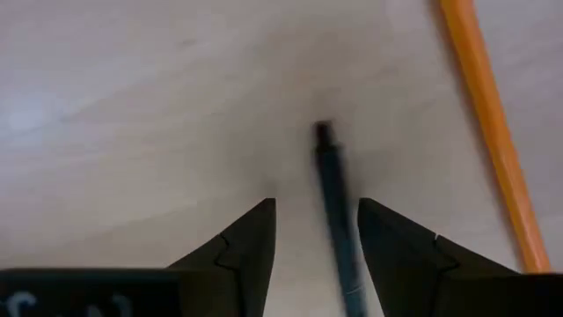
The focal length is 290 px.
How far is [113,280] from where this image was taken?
1.38 inches

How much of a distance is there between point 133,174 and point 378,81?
0.096 m

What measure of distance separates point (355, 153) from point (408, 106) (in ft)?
0.078

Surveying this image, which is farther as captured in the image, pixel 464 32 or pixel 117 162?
pixel 117 162

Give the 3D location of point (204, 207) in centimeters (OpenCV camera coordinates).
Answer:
(-3.2, 1.8, 11.3)

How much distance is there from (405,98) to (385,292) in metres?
0.062

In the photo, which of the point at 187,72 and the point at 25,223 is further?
the point at 25,223

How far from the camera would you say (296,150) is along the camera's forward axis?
0.340ft

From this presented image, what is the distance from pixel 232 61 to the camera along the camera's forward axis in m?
0.093

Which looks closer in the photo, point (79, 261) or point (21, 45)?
point (21, 45)

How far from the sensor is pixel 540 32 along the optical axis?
0.088 m

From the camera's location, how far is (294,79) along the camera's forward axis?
9.5 centimetres

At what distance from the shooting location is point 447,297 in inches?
2.11

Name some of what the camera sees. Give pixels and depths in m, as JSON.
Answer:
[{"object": "orange pencil", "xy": [493, 132], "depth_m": 0.097}, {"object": "black pen", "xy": [332, 211], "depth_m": 0.111}]

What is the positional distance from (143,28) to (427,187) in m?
0.113

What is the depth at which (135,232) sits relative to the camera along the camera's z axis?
4.66 inches

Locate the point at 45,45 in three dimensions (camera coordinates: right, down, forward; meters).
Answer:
(-0.079, -0.038, 0.093)

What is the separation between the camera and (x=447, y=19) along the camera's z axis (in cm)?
8.6
